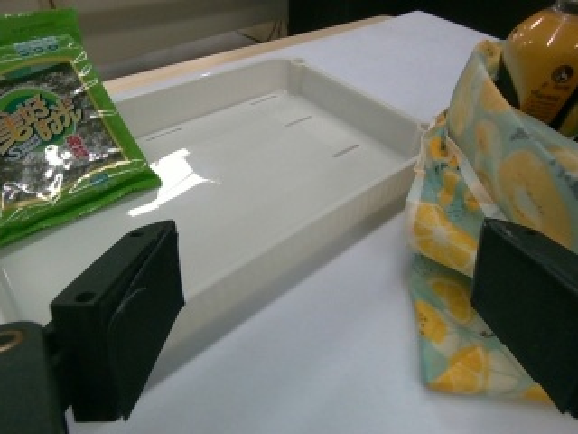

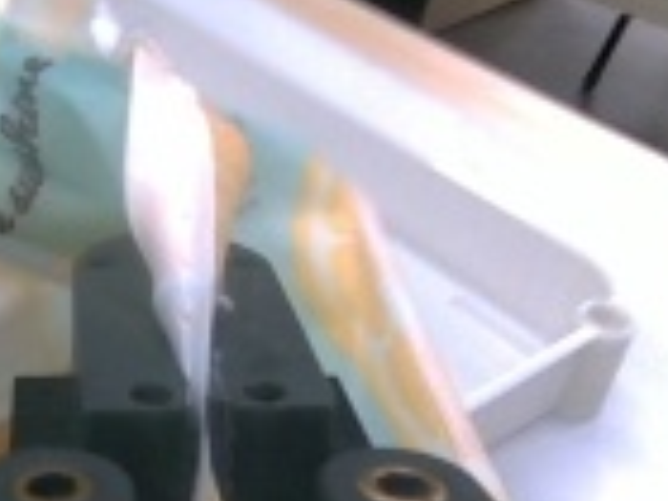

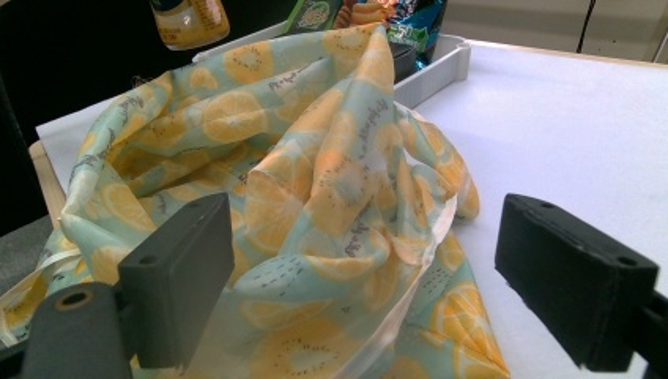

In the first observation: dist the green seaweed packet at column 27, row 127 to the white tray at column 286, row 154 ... 0.195m.
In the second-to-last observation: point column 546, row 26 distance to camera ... 2.074m.
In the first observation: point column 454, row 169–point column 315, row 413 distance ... 0.165m.
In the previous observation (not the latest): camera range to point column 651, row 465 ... 0.339m.
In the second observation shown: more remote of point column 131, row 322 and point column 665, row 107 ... Point column 665, row 107.
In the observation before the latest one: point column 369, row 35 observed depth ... 0.602m.
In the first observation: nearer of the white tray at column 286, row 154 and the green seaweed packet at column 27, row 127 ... The green seaweed packet.
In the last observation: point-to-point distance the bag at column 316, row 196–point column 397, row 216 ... 0.046m.
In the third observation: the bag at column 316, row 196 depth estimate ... 0.122m.
